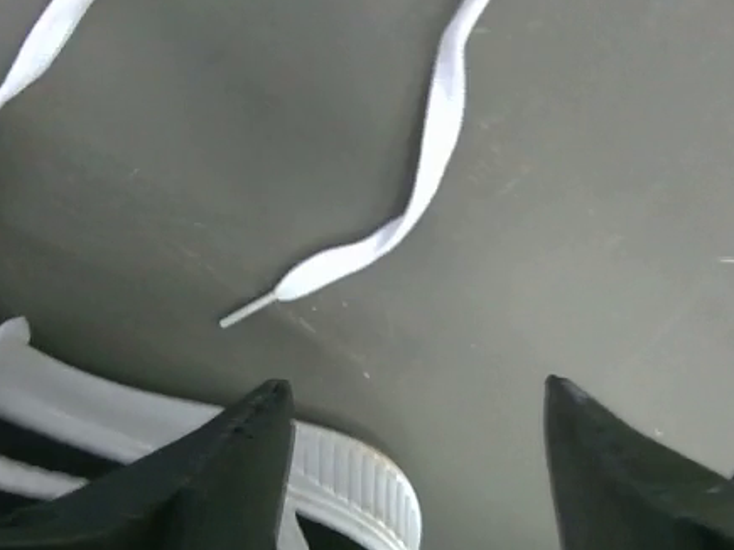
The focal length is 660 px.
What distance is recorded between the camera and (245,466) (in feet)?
0.37

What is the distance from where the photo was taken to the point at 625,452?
0.325 ft

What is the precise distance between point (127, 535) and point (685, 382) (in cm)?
20.5

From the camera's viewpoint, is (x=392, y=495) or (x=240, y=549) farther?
(x=392, y=495)

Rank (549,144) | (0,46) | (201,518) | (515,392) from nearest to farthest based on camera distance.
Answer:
(201,518)
(0,46)
(549,144)
(515,392)

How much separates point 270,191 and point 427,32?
0.06m

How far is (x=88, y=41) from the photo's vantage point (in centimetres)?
16.1

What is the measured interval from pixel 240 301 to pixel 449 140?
0.243ft

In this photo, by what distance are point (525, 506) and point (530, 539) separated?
0.058 ft

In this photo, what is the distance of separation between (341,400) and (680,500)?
5.40 inches

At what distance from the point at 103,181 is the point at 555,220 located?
0.12 meters

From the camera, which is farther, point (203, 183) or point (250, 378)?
point (250, 378)

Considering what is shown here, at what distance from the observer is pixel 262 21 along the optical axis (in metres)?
0.16

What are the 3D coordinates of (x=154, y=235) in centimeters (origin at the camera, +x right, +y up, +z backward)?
(-5.7, 1.0, -18.1)

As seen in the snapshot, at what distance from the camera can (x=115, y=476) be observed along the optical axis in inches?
3.63

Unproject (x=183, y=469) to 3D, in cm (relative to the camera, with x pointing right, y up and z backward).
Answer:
(-2.6, -2.7, -9.3)

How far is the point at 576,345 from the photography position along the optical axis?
0.691ft

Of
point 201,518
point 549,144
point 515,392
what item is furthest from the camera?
point 515,392

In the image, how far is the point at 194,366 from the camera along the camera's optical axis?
0.650ft

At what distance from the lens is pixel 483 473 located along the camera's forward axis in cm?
22.8

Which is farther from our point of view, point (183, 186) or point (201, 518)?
point (183, 186)

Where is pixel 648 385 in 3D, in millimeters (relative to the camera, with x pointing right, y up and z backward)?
(98, -38, -221)

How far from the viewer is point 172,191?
0.18 m
